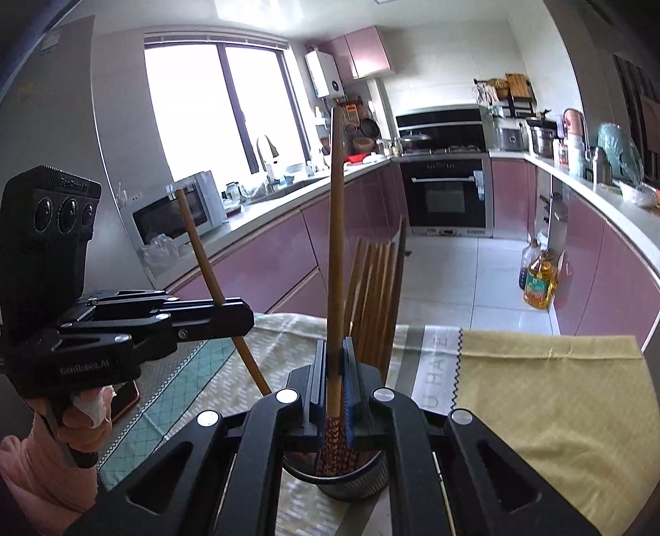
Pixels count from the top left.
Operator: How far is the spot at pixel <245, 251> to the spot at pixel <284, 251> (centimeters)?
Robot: 22.0 centimeters
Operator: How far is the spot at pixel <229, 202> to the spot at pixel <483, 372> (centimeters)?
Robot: 142.6 centimeters
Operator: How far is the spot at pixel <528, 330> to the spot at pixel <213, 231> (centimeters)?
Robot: 160.6 centimeters
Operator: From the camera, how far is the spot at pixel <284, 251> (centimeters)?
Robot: 107.8 centimeters
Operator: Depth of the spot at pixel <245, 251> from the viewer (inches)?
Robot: 35.1 inches
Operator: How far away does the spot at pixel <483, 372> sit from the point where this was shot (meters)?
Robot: 0.245 meters
